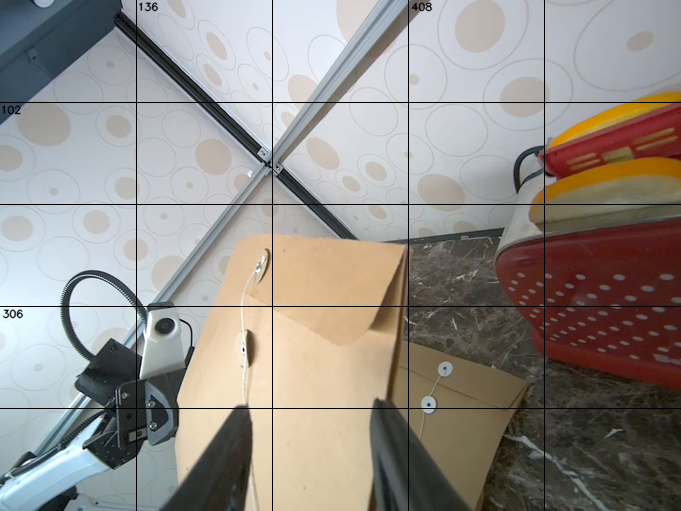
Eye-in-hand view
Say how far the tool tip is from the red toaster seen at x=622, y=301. 295 mm
